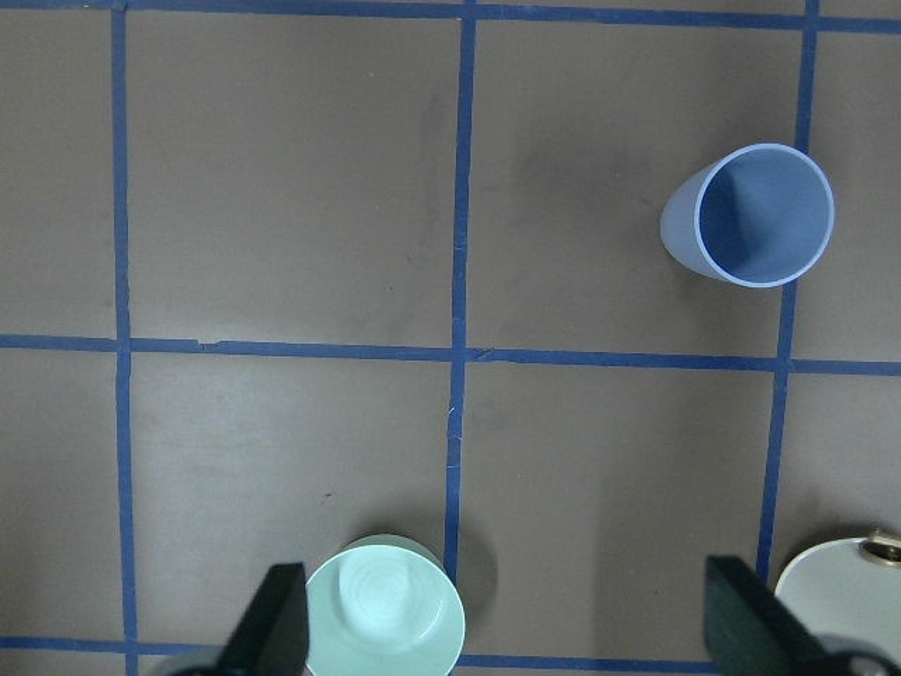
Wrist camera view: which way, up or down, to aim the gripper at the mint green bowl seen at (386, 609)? Down
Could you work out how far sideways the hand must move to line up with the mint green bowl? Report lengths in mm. Left: 64 mm
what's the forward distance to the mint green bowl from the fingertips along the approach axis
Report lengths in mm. 320 mm
